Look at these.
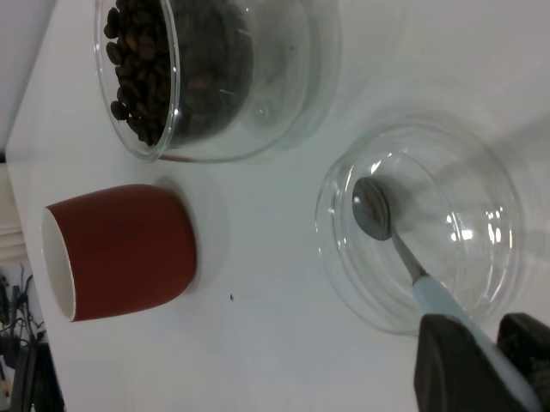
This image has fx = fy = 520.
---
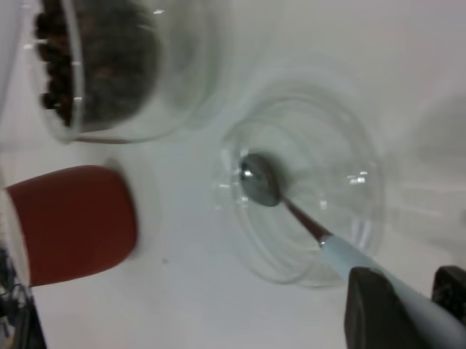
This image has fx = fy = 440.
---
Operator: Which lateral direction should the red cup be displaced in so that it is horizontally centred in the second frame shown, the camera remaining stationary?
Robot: Right.
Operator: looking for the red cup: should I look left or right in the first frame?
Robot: Left.
